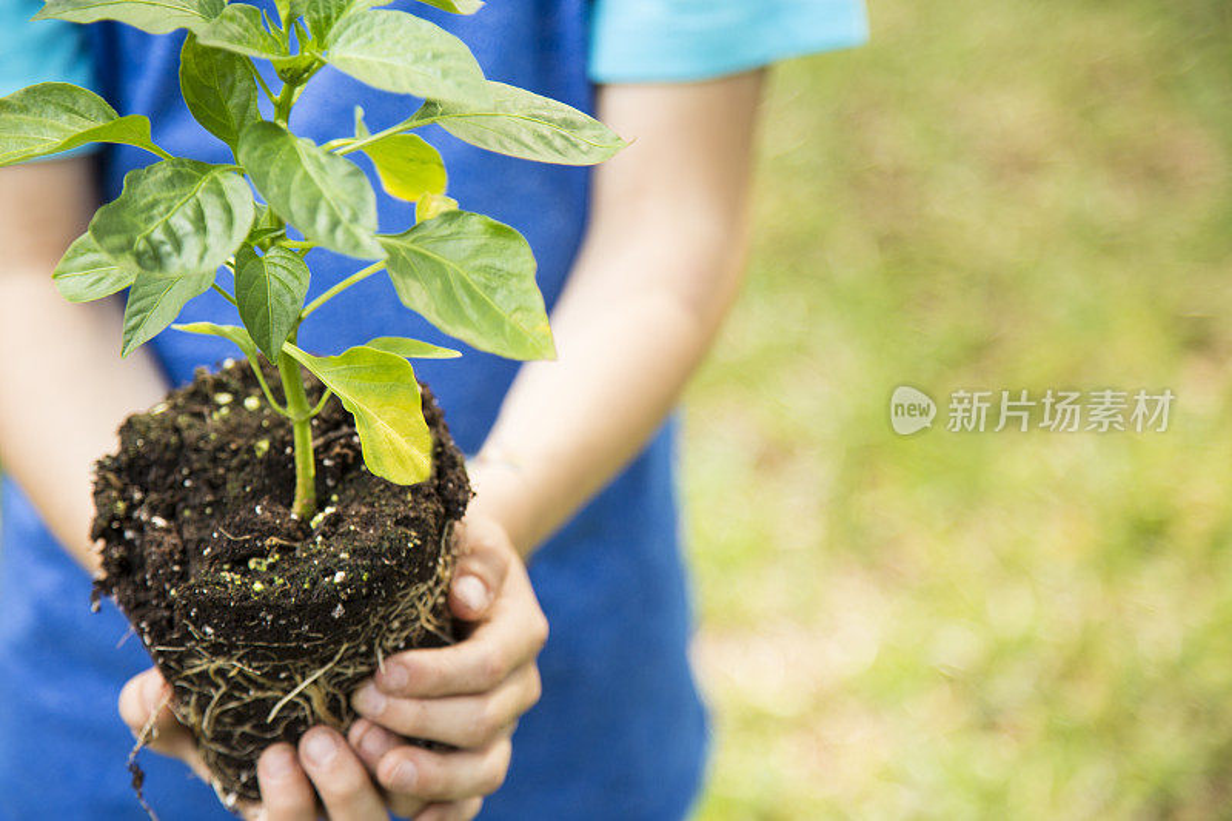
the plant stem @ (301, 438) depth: 49.7 centimetres
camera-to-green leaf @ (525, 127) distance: 44.3 centimetres
